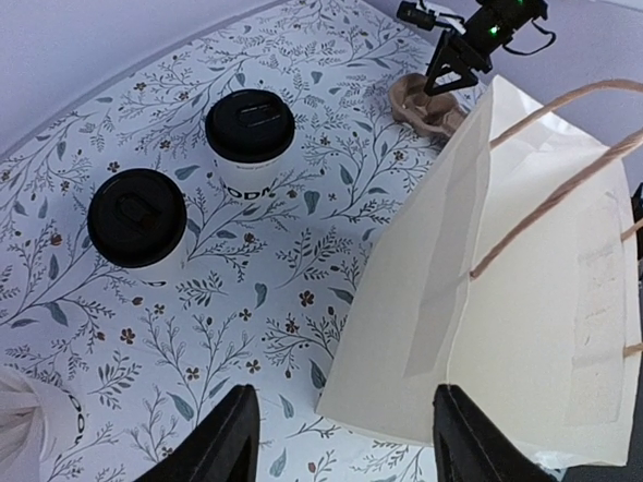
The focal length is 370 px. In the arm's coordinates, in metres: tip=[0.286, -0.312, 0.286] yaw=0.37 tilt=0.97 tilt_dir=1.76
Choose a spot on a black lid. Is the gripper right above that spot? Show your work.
Black lid: at (136, 217)
Spot straight below the gripper: (275, 400)
Error right in the image ≈ -0.130 m
Error up in the image ≈ 0.127 m
Image right, in the arm's axes = (cos(yaw), sin(yaw)) = (cos(0.37), sin(0.37)) = (0.932, 0.362)
Image up, in the arm's axes = (-sin(yaw), cos(yaw)) = (-0.362, 0.932)
Move = error right · image right + error up · image up = -0.130 · (0.932, 0.362) + 0.127 · (-0.362, 0.932) = (-0.167, 0.071) m
Target = tip + move = (0.286, -0.312) + (-0.167, 0.071) = (0.119, -0.241) m
Distance to move = √((-0.167)² + 0.071²) = 0.181 m
Lined up (within 0.02 m)? 0.181 ≥ 0.02, so no
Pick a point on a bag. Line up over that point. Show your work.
Bag: at (538, 321)
Spot straight below the gripper: (275, 400)
Error right in the image ≈ 0.143 m
Error up in the image ≈ 0.041 m
Image right, in the arm's axes = (cos(yaw), sin(yaw)) = (cos(0.37), sin(0.37)) = (0.932, 0.362)
Image up, in the arm's axes = (-sin(yaw), cos(yaw)) = (-0.362, 0.932)
Move = error right · image right + error up · image up = 0.143 · (0.932, 0.362) + 0.041 · (-0.362, 0.932) = (0.118, 0.090) m
Target = tip + move = (0.286, -0.312) + (0.118, 0.090) = (0.404, -0.222) m
Distance to move = √(0.118² + 0.090²) = 0.148 m
Lined up to begin with (within 0.02 m)? 0.148 ≥ 0.02, so no
